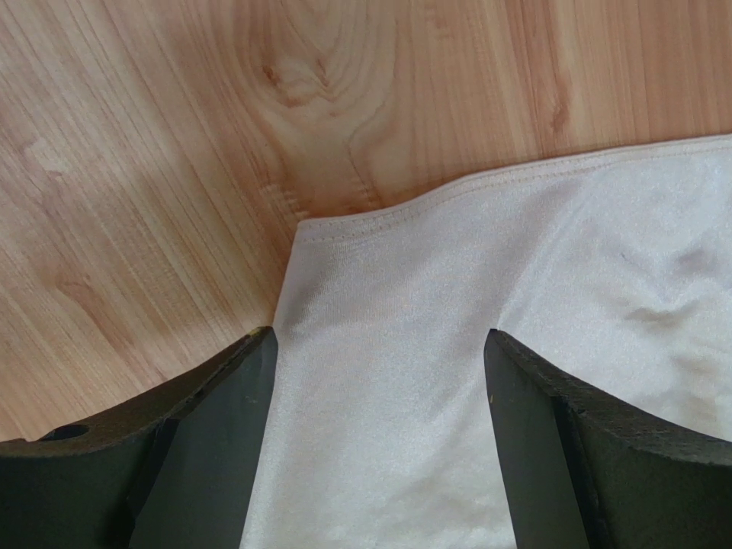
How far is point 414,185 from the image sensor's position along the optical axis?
7.01 inches

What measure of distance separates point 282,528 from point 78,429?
15.1cm

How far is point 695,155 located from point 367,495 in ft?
0.680

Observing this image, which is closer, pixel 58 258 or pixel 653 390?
pixel 58 258

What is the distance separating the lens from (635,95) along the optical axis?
196mm

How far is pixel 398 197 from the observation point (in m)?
0.178

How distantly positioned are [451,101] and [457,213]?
4.0 centimetres

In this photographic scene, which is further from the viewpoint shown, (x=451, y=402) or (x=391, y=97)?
(x=451, y=402)

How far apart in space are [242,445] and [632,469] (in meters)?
0.084

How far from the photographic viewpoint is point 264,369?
0.442 feet

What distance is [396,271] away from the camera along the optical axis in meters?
0.185

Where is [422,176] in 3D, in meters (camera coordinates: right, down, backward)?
(0.020, -0.035, -0.178)

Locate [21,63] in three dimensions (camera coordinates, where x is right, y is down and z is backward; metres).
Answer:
(-0.092, -0.056, -0.134)

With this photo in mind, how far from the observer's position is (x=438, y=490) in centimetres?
22.4

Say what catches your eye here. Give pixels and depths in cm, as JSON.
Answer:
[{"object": "hemmed napkin", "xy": [574, 297], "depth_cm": 21.6}]

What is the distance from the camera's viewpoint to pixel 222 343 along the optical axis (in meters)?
0.173

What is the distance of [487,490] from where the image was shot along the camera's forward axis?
0.234 metres

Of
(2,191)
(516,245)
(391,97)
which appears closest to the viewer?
(2,191)
